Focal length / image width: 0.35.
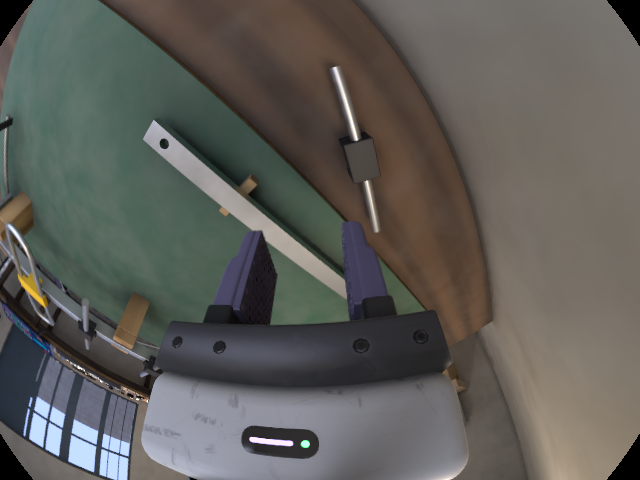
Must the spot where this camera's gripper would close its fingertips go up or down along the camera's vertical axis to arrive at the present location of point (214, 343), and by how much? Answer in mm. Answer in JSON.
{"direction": "down", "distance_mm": 26}

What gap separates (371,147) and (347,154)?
0.018m

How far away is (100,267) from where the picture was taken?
205mm

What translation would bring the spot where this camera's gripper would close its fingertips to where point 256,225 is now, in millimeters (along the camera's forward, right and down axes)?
(39, -41, -18)

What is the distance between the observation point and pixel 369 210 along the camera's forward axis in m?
0.185

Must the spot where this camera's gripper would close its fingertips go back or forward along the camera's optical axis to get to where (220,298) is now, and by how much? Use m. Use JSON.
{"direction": "back", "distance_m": 0.047}

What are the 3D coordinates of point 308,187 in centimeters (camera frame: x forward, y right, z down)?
(17.4, -0.9, -4.1)

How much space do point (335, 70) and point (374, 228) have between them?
0.133m

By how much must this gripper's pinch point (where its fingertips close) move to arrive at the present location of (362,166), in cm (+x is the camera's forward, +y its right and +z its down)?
(2.5, 3.9, -6.0)

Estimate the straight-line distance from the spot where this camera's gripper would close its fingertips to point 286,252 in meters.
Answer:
0.063

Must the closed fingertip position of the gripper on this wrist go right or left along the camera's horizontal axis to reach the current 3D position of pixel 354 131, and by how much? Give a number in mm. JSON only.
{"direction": "right", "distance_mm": 32}

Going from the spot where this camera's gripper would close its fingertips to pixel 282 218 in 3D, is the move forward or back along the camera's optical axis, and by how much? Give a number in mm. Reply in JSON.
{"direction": "forward", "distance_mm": 59}

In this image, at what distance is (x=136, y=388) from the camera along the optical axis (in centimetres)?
137.1

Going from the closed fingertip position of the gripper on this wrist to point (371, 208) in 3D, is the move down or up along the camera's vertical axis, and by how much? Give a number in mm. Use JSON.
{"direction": "up", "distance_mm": 33}

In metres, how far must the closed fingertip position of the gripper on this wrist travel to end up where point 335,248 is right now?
0.088

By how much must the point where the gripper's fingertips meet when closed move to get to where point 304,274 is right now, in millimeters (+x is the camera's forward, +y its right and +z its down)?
(104, -8, 30)

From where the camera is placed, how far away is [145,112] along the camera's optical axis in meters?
0.115

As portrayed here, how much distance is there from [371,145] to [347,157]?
19 millimetres

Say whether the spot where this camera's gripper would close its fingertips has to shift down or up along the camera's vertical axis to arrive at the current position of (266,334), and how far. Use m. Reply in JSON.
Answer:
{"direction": "down", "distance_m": 0.022}

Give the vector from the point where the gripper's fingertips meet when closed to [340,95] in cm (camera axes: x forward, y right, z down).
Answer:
(-0.5, 2.1, -10.1)
